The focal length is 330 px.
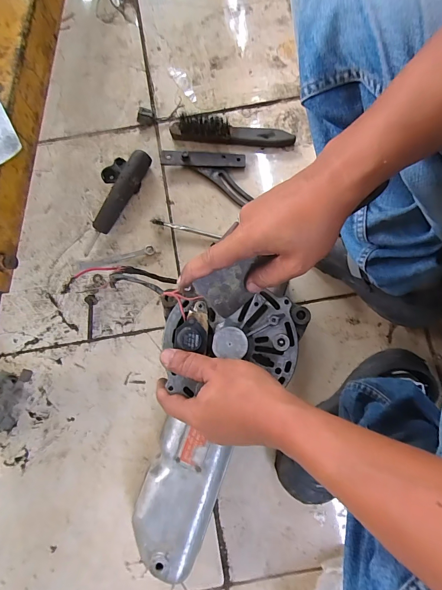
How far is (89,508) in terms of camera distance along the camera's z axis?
514mm

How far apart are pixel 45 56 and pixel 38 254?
32.2 centimetres

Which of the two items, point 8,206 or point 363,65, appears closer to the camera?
point 363,65

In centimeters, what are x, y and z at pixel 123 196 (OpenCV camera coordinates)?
(-17.7, -17.8, 58.9)

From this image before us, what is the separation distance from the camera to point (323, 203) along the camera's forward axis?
24.1 centimetres

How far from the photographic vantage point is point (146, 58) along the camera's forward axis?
26.62 inches

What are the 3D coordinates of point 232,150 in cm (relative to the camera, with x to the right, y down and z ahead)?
(2.1, -27.9, 62.9)

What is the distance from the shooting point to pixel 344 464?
0.666 feet

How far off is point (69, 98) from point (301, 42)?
1.784 ft

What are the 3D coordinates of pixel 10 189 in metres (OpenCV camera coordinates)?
(-0.302, -0.151, 0.465)

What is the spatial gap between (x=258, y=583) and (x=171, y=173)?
707 millimetres

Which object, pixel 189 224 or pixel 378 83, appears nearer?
pixel 378 83

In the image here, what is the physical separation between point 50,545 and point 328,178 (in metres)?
0.650

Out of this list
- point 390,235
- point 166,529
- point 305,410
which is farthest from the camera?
point 166,529

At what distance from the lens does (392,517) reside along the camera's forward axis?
0.179 m

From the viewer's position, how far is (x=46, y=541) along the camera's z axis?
1.677 feet

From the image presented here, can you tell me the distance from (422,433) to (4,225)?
1.948 feet

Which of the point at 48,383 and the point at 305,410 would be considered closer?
the point at 305,410

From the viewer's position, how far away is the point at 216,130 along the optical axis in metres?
0.604

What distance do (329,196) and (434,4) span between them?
0.167 m

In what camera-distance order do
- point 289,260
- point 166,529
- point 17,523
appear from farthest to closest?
1. point 17,523
2. point 166,529
3. point 289,260

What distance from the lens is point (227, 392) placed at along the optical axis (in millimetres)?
266

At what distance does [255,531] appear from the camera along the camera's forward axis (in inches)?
20.04
